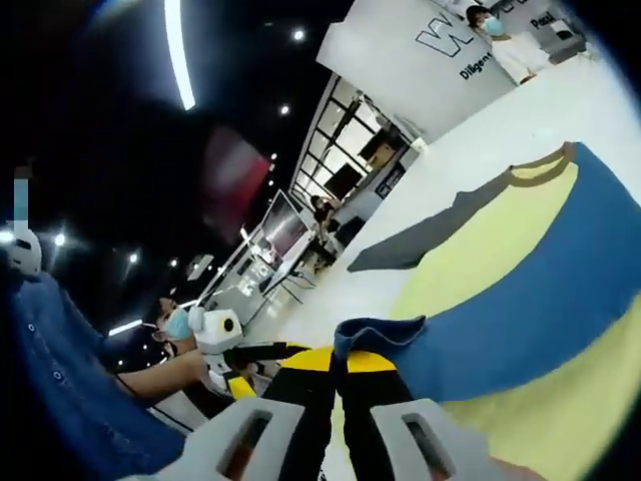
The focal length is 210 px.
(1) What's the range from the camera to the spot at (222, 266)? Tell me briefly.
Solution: The depth is 5.43 m.
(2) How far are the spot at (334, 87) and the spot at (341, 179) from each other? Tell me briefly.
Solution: It's about 2.00 m.
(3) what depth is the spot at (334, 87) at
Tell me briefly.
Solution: 3.10 m, roughly.
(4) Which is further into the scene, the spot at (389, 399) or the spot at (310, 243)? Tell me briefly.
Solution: I think the spot at (310, 243).
